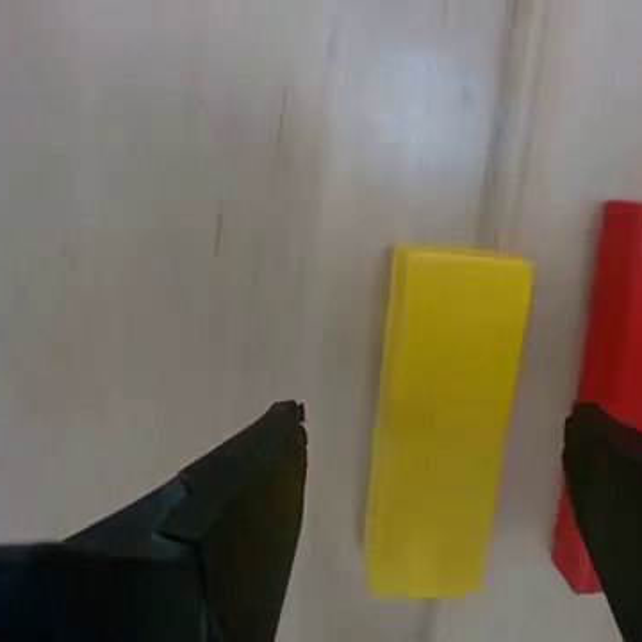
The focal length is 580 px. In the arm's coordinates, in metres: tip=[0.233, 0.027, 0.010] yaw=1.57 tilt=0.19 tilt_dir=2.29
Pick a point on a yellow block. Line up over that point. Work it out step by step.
Yellow block: at (446, 419)
Spot straight below the gripper: (431, 416)
Offset right in the image ≈ 0.003 m
Offset up in the image ≈ -0.001 m
Image right, in the arm's axes = (cos(yaw), sin(yaw)) = (cos(1.57), sin(1.57)) = (0.001, 1.000)
Image up, in the arm's axes = (-sin(yaw), cos(yaw)) = (-1.000, 0.001)
Move = offset right × image right + offset up × image up = 0.003 × (0.001, 1.000) + (-0.001) × (-1.000, 0.001) = (0.001, 0.003) m
New position = tip + move = (0.233, 0.027) + (0.001, 0.003) = (0.234, 0.030) m
Length of the move = √(0.001² + 0.003²) = 0.003 m
Lined up already (within 0.02 m)? 0.003 < 0.02, so yes
